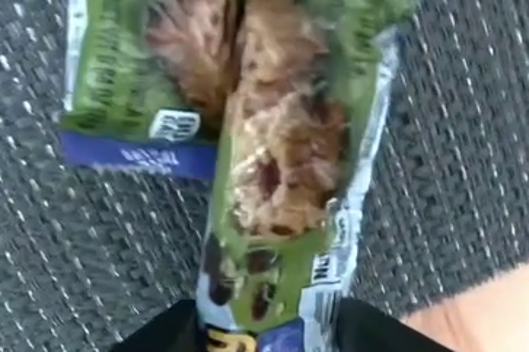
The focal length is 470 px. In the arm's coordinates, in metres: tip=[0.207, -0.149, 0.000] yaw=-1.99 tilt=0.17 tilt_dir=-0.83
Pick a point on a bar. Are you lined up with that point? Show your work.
Bar: at (284, 163)
Where the gripper would land: (271, 322)
Offset right in the picture ≈ -0.001 m
Offset up in the picture ≈ 0.037 m
Picture right, in the arm's axes = (cos(yaw), sin(yaw)) = (cos(-1.99), sin(-1.99)) = (-0.407, -0.913)
Picture up, in the arm's axes = (-sin(yaw), cos(yaw)) = (0.913, -0.407)
Move = offset right × picture right + offset up × picture up = -0.001 × (-0.407, -0.913) + 0.037 × (0.913, -0.407) = (0.034, -0.014) m
Goal = tip + move = (0.207, -0.149) + (0.034, -0.014) = (0.241, -0.163) m
Length of the move = √(0.034² + (-0.014)²) = 0.037 m
Lined up (within 0.02 m)? 0.037 ≥ 0.02, so no
